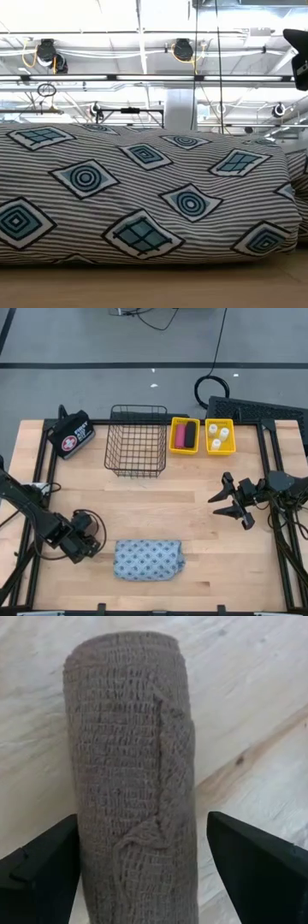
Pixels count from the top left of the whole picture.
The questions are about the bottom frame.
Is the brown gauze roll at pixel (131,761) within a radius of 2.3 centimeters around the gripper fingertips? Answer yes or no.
No.
